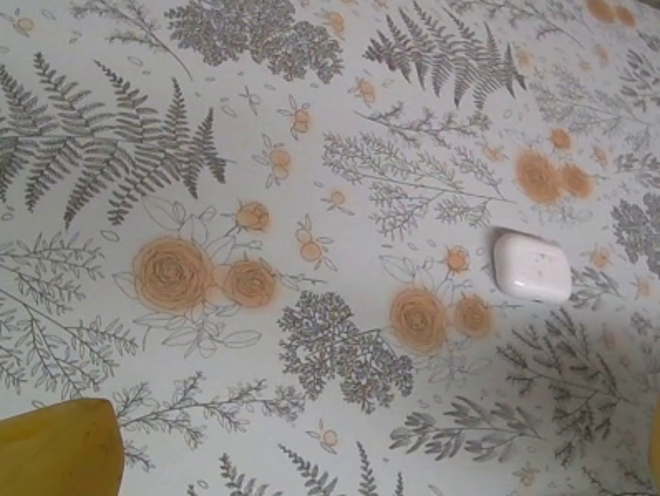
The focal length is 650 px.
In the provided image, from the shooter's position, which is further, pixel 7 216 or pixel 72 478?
pixel 7 216

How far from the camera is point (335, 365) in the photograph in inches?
14.15

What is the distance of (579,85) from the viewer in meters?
0.563

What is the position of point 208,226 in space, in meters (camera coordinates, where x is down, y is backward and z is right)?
(-0.012, -0.356, -0.066)

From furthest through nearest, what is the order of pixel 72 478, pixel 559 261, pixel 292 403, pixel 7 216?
pixel 559 261
pixel 292 403
pixel 7 216
pixel 72 478

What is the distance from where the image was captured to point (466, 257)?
42.8 centimetres

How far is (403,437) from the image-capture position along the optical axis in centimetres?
36.1

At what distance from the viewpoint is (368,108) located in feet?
1.442

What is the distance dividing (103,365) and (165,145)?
0.406 feet

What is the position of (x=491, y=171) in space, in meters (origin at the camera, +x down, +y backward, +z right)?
(-0.057, -0.469, 0.120)

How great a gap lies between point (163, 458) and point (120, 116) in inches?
7.04

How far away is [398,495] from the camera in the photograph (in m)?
0.348

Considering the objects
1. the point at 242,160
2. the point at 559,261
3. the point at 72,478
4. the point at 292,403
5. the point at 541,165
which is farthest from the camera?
the point at 541,165

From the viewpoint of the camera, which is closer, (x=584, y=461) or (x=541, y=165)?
(x=584, y=461)

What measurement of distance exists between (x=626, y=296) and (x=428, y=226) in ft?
0.588

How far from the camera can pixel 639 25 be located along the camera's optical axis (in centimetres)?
65.5

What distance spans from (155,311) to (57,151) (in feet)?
0.316

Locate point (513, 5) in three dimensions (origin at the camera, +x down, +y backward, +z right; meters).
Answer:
(-0.222, -0.565, 0.168)

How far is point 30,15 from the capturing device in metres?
0.355

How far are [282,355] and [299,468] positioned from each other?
2.20 inches

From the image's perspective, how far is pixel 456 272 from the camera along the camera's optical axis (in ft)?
1.376

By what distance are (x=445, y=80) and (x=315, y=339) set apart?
0.237 meters
